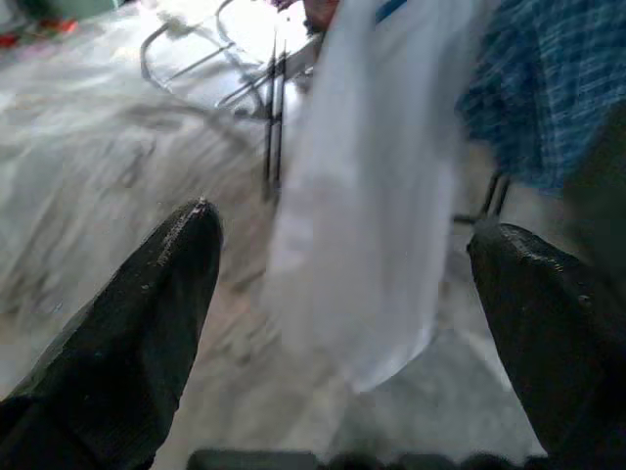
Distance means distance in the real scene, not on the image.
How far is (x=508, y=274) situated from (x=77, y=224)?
3.795 ft

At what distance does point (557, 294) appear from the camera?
0.225 ft

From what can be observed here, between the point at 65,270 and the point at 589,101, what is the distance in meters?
1.042

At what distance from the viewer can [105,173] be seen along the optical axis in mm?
1172

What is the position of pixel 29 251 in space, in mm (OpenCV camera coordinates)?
(-701, 50, 974)

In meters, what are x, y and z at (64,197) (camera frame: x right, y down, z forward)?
(-0.698, -0.094, 1.103)

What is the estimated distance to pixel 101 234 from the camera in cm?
101.1

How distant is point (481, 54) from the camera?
0.336 meters

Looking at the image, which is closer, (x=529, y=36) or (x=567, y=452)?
(x=567, y=452)

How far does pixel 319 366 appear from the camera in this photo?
2.642 ft

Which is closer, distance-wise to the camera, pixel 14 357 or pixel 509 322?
pixel 509 322

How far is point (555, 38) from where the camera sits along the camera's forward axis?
29.2 centimetres

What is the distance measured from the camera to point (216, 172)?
1.177 m

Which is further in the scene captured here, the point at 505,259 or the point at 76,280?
the point at 76,280

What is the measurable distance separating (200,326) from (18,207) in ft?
4.140

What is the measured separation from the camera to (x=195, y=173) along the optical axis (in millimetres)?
1173

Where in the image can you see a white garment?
(372,196)

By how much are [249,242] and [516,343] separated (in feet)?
3.083
